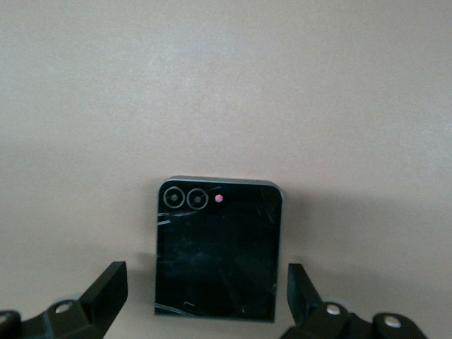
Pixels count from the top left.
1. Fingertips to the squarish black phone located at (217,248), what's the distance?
Around 1.6 centimeters, I'd say.
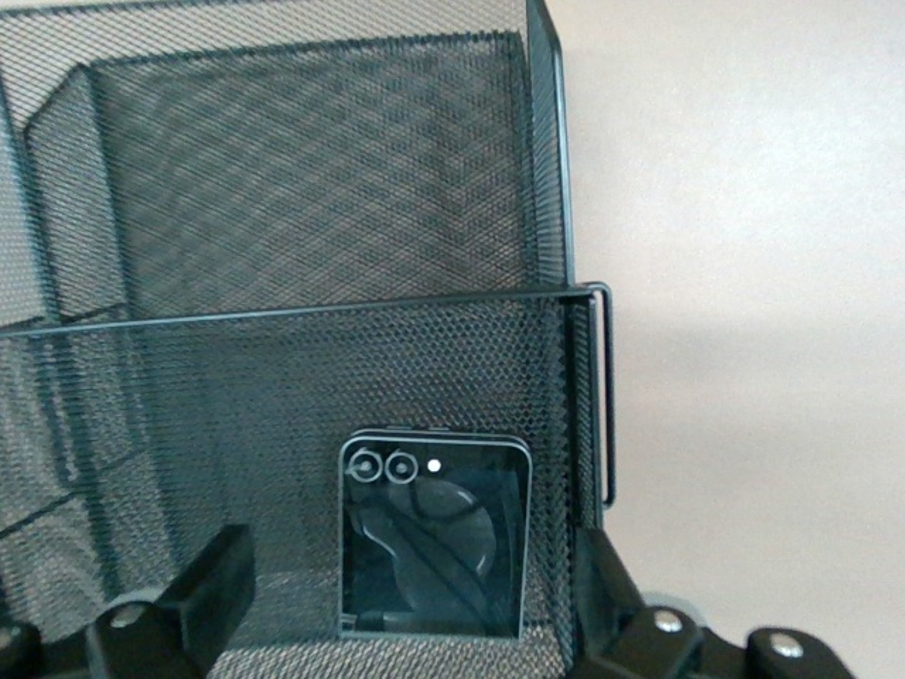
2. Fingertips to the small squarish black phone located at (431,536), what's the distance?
Around 4.5 centimeters, I'd say.
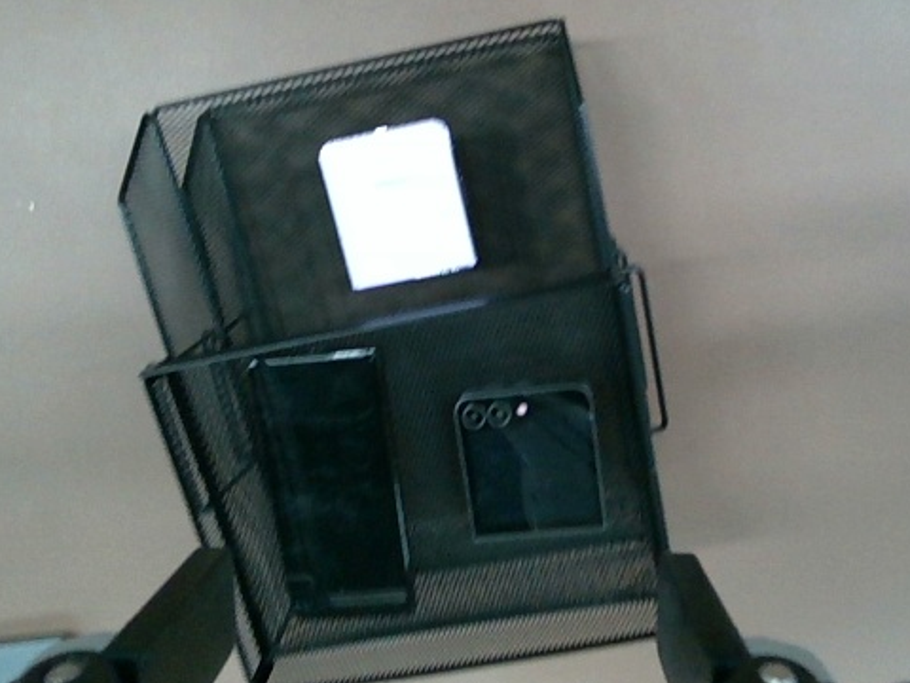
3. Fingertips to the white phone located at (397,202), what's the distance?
Around 35.9 centimeters, I'd say.
